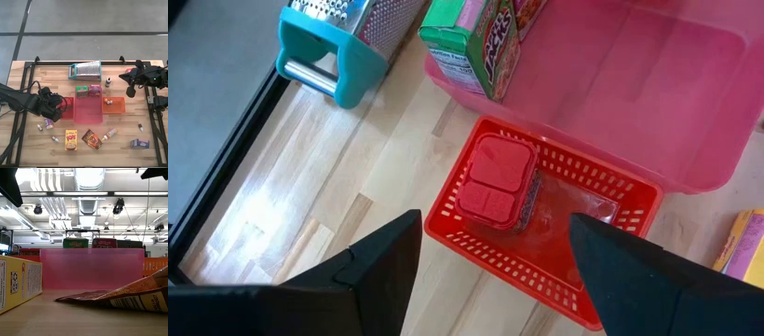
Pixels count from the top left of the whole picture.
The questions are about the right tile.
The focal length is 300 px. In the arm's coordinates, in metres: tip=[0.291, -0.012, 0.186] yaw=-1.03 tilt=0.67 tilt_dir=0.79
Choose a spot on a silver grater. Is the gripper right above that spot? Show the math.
Silver grater: at (345, 37)
Going straight down, the gripper lands at: (517, 248)
Error right in the image ≈ -0.154 m
Error up in the image ≈ 0.198 m
Image right, in the arm's axes = (cos(yaw), sin(yaw)) = (cos(-1.03), sin(-1.03)) = (0.515, -0.857)
Image up, in the arm's axes = (-sin(yaw), cos(yaw)) = (0.857, 0.515)
Move = error right · image right + error up · image up = -0.154 · (0.515, -0.857) + 0.198 · (0.857, 0.515) = (0.090, 0.234) m
Goal = tip + move = (0.291, -0.012) + (0.090, 0.234) = (0.381, 0.222) m
Distance to move = √(0.090² + 0.234²) = 0.251 m
Lined up (within 0.02 m)? 0.251 ≥ 0.02, so no
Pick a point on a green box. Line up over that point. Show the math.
Green box: at (471, 48)
Going straight down, the gripper lands at: (517, 248)
Error right in the image ≈ -0.022 m
Error up in the image ≈ 0.133 m
Image right, in the arm's axes = (cos(yaw), sin(yaw)) = (cos(-1.03), sin(-1.03)) = (0.515, -0.857)
Image up, in the arm's axes = (-sin(yaw), cos(yaw)) = (0.857, 0.515)
Move = error right · image right + error up · image up = -0.022 · (0.515, -0.857) + 0.133 · (0.857, 0.515) = (0.103, 0.087) m
Goal = tip + move = (0.291, -0.012) + (0.103, 0.087) = (0.394, 0.075) m
Distance to move = √(0.103² + 0.087²) = 0.135 m
Lined up before the move (within 0.02 m)? 0.135 ≥ 0.02, so no
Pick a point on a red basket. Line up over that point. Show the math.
Red basket: at (468, 250)
Going straight down, the gripper lands at: (517, 248)
Error right in the image ≈ -0.038 m
Error up in the image ≈ -0.003 m
Image right, in the arm's axes = (cos(yaw), sin(yaw)) = (cos(-1.03), sin(-1.03)) = (0.515, -0.857)
Image up, in the arm's axes = (-sin(yaw), cos(yaw)) = (0.857, 0.515)
Move = error right · image right + error up · image up = -0.038 · (0.515, -0.857) + (-0.003) · (0.857, 0.515) = (-0.022, 0.031) m
Goal = tip + move = (0.291, -0.012) + (-0.022, 0.031) = (0.269, 0.019) m
Distance to move = √((-0.022)² + 0.031²) = 0.038 m
Lined up before the move (within 0.02 m)? 0.038 ≥ 0.02, so no
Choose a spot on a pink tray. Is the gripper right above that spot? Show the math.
Pink tray: at (653, 84)
Going straight down, the gripper lands at: (517, 248)
Error right in the image ≈ 0.136 m
Error up in the image ≈ 0.149 m
Image right, in the arm's axes = (cos(yaw), sin(yaw)) = (cos(-1.03), sin(-1.03)) = (0.515, -0.857)
Image up, in the arm's axes = (-sin(yaw), cos(yaw)) = (0.857, 0.515)
Move = error right · image right + error up · image up = 0.136 · (0.515, -0.857) + 0.149 · (0.857, 0.515) = (0.198, -0.040) m
Goal = tip + move = (0.291, -0.012) + (0.198, -0.040) = (0.489, -0.052) m
Distance to move = √(0.198² + (-0.040)²) = 0.202 m
Lined up (within 0.02 m)? 0.202 ≥ 0.02, so no
